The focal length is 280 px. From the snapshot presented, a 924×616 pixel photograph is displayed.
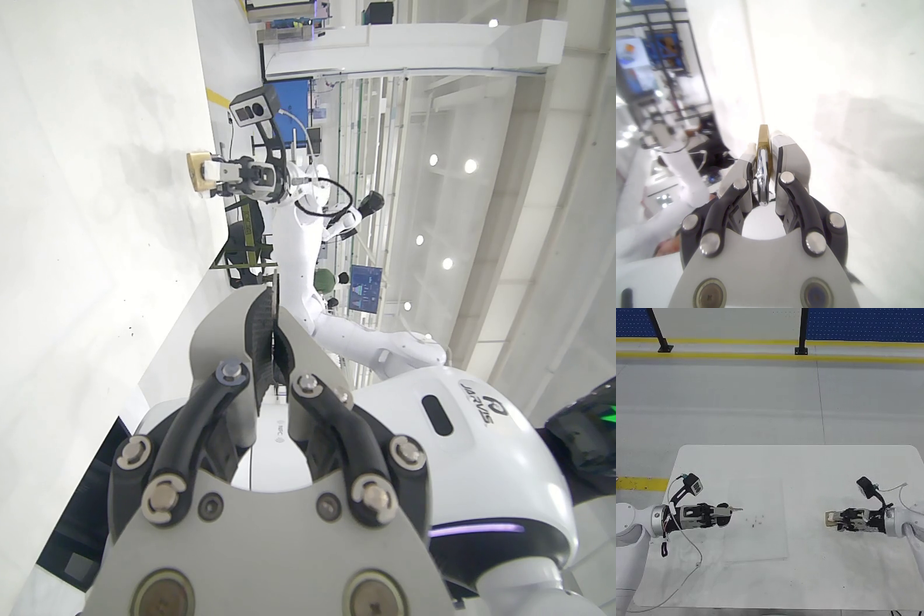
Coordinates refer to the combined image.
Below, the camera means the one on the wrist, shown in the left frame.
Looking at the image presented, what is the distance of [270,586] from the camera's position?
0.045 metres

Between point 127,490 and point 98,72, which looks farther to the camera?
point 98,72

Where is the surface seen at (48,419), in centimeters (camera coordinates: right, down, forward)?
(-21.9, 9.4, 20.5)

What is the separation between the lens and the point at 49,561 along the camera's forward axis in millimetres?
405

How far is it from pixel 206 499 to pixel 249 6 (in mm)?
5752

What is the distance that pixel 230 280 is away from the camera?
302.3cm

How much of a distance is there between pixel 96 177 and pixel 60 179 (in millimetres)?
54

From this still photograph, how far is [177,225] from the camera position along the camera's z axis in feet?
1.541

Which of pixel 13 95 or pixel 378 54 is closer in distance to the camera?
pixel 13 95

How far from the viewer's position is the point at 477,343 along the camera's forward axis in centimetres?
472.0

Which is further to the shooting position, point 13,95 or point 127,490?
point 13,95

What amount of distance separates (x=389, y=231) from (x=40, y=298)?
602.7 cm

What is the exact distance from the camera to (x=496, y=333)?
460.6cm

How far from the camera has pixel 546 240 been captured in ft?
12.050

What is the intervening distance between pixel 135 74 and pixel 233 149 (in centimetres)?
334.0

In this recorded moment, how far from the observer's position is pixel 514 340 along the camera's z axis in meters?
4.319

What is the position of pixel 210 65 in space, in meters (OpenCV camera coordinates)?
(-0.886, -2.245, 2.421)
